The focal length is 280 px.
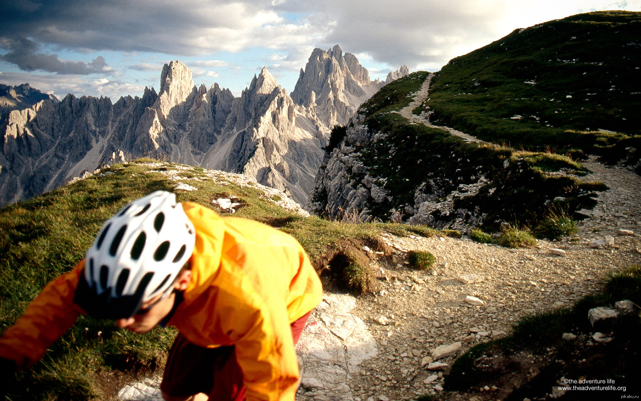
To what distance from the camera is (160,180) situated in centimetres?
1450

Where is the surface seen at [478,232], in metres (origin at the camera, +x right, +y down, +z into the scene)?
(6.02, 1.23, 10.68)

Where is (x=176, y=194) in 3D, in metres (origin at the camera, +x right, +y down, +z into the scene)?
(-6.55, -0.27, 12.83)

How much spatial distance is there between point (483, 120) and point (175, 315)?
36.9 metres

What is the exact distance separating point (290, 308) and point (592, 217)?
15.0m

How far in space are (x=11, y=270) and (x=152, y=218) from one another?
19.6 feet

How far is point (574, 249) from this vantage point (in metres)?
9.11

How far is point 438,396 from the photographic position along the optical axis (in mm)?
4117

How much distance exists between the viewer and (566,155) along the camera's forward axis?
20562 mm

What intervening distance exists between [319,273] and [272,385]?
526cm

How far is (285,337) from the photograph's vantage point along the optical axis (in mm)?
2021

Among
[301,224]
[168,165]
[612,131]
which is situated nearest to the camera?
[301,224]

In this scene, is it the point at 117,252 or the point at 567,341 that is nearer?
the point at 117,252

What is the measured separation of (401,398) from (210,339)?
11.6 ft

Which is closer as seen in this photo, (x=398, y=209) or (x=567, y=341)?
(x=567, y=341)

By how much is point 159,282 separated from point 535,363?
4983 mm

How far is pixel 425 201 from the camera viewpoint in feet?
84.6

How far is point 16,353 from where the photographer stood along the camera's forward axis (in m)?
2.06

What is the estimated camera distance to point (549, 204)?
14.9 metres

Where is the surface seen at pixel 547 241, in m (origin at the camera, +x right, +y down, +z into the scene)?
(8.15, 1.48, 10.12)

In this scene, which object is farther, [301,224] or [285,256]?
[301,224]

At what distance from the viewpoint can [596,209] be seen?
12.6 metres

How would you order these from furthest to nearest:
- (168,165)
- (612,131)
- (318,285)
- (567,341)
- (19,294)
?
1. (612,131)
2. (168,165)
3. (19,294)
4. (567,341)
5. (318,285)
